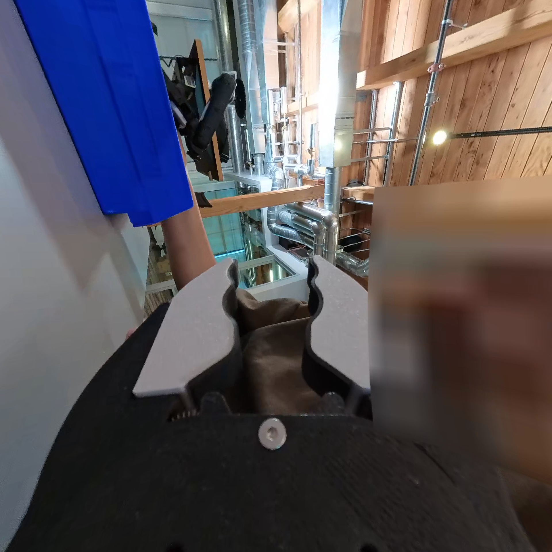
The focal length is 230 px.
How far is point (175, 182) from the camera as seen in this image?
279 mm

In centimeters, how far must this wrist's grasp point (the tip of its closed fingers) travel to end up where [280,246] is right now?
487.0

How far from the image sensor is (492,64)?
1891 millimetres

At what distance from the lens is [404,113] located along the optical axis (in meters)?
2.66

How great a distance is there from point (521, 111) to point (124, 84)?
111.33 inches

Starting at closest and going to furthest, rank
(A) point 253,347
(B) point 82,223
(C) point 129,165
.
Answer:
(B) point 82,223
(C) point 129,165
(A) point 253,347

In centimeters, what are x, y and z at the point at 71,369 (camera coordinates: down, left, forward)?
(5.3, 11.6, 13.1)

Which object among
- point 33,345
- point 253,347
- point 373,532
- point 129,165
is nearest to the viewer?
point 373,532

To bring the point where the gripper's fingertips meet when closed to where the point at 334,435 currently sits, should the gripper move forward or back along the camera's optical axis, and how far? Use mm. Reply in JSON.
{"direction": "back", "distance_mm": 95}

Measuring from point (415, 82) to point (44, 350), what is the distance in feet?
11.58

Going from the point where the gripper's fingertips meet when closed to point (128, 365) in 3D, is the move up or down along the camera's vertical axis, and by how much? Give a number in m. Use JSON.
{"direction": "down", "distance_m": 0.036}

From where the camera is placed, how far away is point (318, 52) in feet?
11.48

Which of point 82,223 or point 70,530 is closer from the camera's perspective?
point 70,530

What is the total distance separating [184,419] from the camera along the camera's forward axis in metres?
0.05

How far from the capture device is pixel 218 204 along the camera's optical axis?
2.85 meters

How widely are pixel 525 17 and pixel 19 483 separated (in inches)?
107.29

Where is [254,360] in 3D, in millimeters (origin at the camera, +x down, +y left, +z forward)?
(113, 29, 309)

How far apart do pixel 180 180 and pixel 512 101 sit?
283.7 centimetres

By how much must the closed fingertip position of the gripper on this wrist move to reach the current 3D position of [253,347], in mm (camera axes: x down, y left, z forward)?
(112, 31, 188)

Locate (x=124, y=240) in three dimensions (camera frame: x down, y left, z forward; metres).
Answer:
(-0.052, 0.224, 0.342)

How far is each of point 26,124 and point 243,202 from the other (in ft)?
9.72

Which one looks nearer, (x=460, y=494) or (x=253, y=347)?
(x=460, y=494)

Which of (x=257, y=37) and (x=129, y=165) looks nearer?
(x=129, y=165)

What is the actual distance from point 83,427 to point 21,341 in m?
0.08

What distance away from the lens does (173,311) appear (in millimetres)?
88

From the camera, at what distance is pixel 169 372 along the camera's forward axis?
0.07m

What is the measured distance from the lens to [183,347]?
74mm
